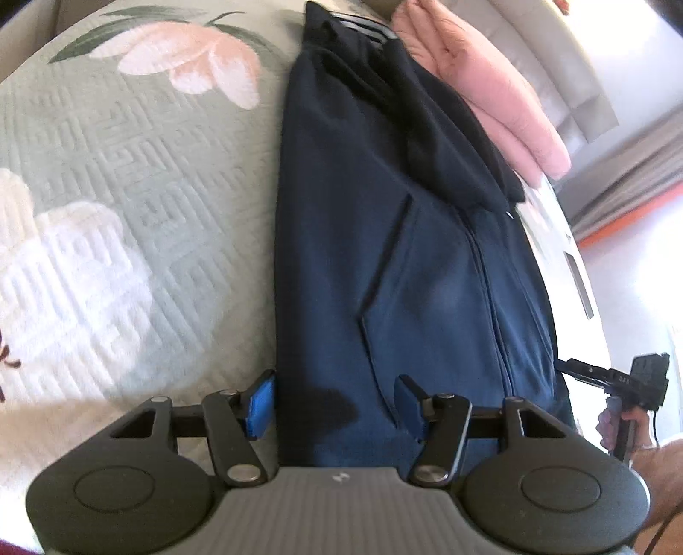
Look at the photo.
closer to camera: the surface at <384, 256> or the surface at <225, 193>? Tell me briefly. Going with the surface at <225, 193>.
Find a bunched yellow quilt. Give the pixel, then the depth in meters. No bunched yellow quilt in view, so I can't say.
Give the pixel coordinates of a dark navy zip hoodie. <396, 238>
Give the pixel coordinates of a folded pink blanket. <482, 81>
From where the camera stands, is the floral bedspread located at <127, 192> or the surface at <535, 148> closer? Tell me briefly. Looks like the floral bedspread located at <127, 192>.
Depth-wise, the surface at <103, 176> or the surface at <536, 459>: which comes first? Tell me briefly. The surface at <536, 459>, it seems.
